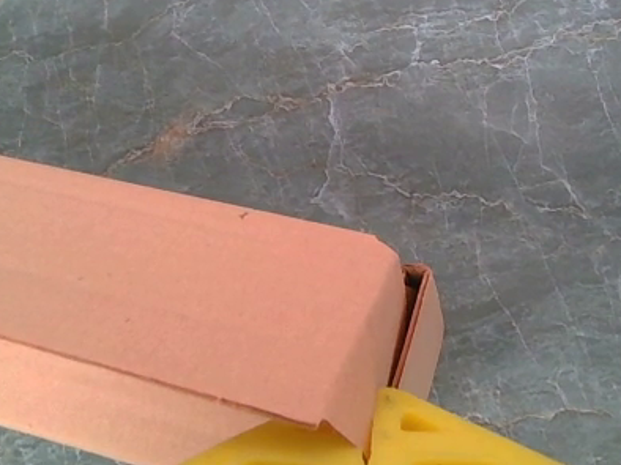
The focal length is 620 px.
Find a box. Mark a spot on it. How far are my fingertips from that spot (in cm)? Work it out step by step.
Where the fingertips would meet: pixel (376, 423), depth ≈ 9.3 cm
Box: pixel (134, 323), depth ≈ 8.2 cm
Ahead = object depth - fingertip depth = 8.2 - 9.3 = -1.1 cm
Right of the fingertips ≈ -3.2 cm
Down from the fingertips ≈ -1.8 cm
Straight-line distance = sqrt(ahead^2 + right^2 + down^2) = sqrt((-1.1)^2 + (-3.2)^2 + (-1.8)^2) = 3.8 cm
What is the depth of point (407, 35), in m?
0.227
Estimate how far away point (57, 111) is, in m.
0.241
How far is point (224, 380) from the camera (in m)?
0.075
